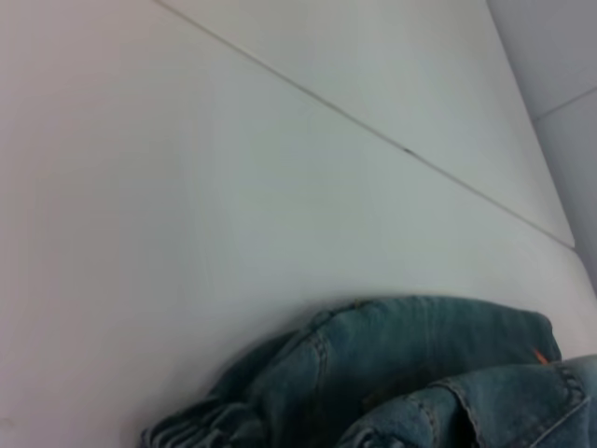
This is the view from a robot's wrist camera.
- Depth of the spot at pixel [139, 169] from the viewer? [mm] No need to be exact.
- Approximately 270 mm
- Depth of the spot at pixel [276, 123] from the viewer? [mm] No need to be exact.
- Approximately 375 mm
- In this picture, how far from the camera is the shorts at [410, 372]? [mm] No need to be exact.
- Approximately 351 mm
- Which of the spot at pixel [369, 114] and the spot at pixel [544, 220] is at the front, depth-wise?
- The spot at pixel [369, 114]
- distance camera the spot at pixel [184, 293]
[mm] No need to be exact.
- Approximately 260 mm
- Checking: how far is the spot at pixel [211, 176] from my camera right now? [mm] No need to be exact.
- Approximately 305 mm
